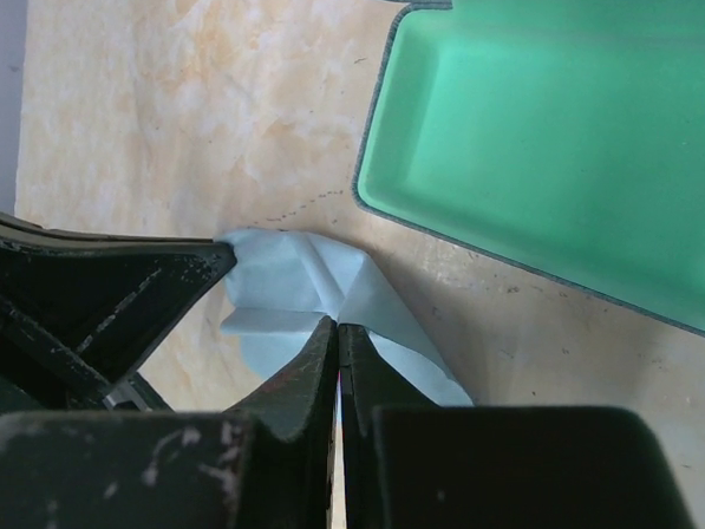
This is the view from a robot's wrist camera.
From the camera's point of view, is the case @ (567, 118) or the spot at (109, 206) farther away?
The spot at (109, 206), it's more distant.
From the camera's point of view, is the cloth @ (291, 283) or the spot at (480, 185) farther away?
The cloth @ (291, 283), it's more distant.
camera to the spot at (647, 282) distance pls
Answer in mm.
Around 112 mm.
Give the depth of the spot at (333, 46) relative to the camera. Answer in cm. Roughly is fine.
Roughly 19 cm.
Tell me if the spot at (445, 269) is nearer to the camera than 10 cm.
no
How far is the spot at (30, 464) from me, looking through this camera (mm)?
31 mm.
